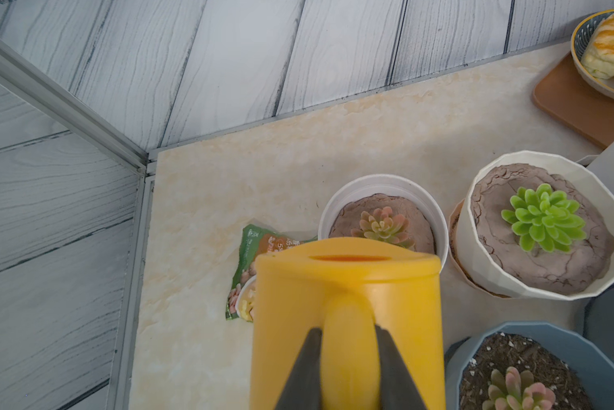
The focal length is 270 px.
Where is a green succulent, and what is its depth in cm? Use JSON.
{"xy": [544, 220], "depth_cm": 24.8}
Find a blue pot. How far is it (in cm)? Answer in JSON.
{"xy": [611, 392], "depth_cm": 20.7}
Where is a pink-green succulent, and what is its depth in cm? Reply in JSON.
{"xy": [383, 227], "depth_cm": 28.1}
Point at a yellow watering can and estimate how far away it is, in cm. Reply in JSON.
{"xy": [348, 346], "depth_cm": 6.9}
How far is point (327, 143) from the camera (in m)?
0.476
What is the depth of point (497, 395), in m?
0.240
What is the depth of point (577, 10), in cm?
47.3
